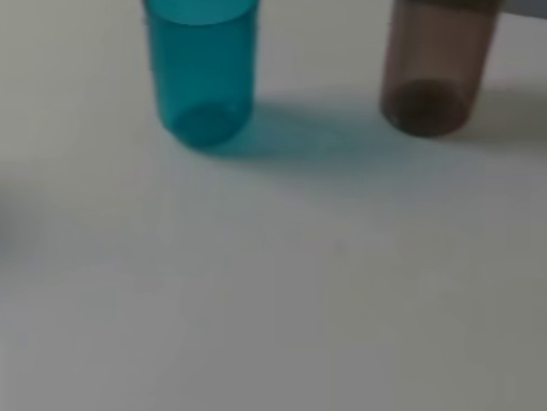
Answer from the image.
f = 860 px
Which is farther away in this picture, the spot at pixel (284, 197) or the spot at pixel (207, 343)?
spot at pixel (284, 197)
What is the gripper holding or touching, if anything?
Nothing that can be seen.
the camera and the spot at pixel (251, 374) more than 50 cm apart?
No
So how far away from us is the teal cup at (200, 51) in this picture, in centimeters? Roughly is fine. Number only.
41
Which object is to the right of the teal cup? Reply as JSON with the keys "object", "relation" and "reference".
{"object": "brownish see-through cup", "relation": "to the right of", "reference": "teal cup"}
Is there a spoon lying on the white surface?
No, there isn't one.
